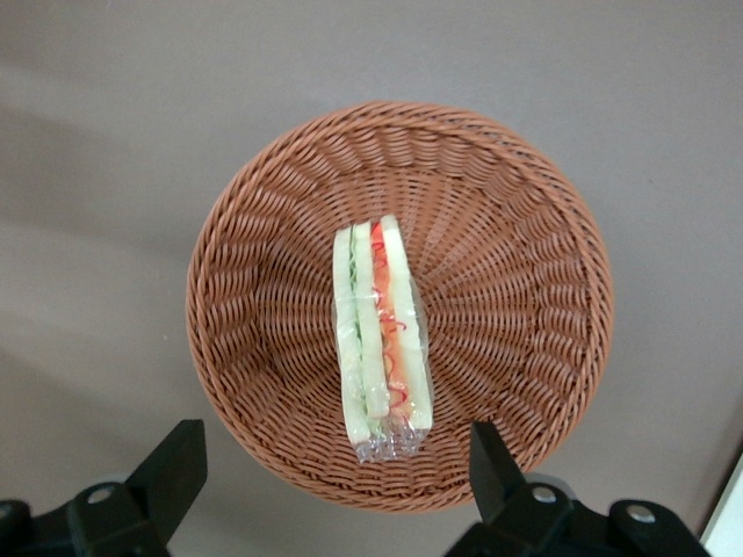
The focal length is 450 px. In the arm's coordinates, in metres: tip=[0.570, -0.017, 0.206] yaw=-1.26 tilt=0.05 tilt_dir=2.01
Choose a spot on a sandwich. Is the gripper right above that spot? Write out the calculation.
Sandwich: pixel (381, 337)
Where the gripper would land: (361, 345)
Offset right in the picture ≈ 0.012 m
Offset up in the picture ≈ 0.004 m
Picture right, in the arm's axes = (cos(yaw), sin(yaw)) = (cos(-1.26), sin(-1.26)) = (0.306, -0.952)
Picture up, in the arm's axes = (-sin(yaw), cos(yaw)) = (0.952, 0.306)
Move = offset right × picture right + offset up × picture up = 0.012 × (0.306, -0.952) + 0.004 × (0.952, 0.306) = (0.007, -0.010) m
New position = tip + move = (0.570, -0.017) + (0.007, -0.010) = (0.577, -0.027) m
Length of the move = √(0.007² + (-0.010)²) = 0.012 m
Lined up (within 0.02 m)? 0.012 < 0.02, so yes
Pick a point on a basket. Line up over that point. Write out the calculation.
Basket: pixel (267, 232)
Where the gripper would land: (361, 345)
Offset right in the picture ≈ -0.075 m
Offset up in the picture ≈ 0.061 m
Picture right, in the arm's axes = (cos(yaw), sin(yaw)) = (cos(-1.26), sin(-1.26)) = (0.306, -0.952)
Picture up, in the arm's axes = (-sin(yaw), cos(yaw)) = (0.952, 0.306)
Move = offset right × picture right + offset up × picture up = -0.075 × (0.306, -0.952) + 0.061 × (0.952, 0.306) = (0.035, 0.090) m
New position = tip + move = (0.570, -0.017) + (0.035, 0.090) = (0.605, 0.073) m
Length of the move = √(0.035² + 0.090²) = 0.097 m
Lined up before moving (within 0.02 m)? 0.097 ≥ 0.02, so no
